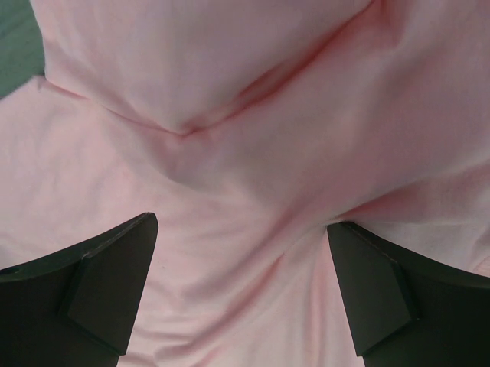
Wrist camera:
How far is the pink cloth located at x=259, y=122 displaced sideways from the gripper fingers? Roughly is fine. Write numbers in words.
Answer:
eight millimetres to the right
